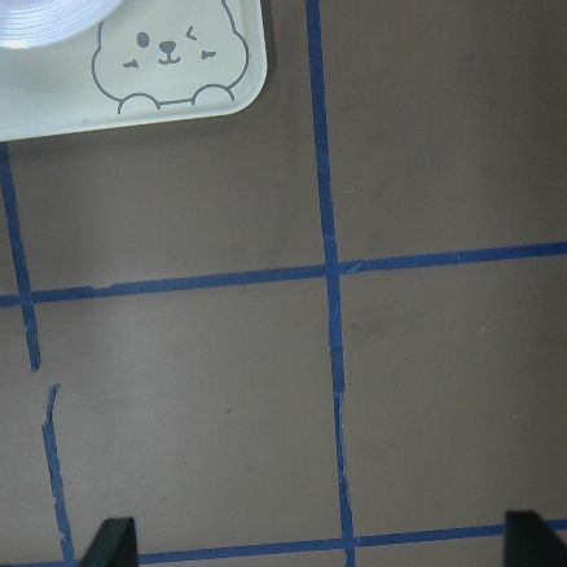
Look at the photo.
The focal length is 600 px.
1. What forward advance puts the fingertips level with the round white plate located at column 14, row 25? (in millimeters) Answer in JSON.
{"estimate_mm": 303}
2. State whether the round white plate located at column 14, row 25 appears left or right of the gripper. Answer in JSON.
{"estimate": "left"}
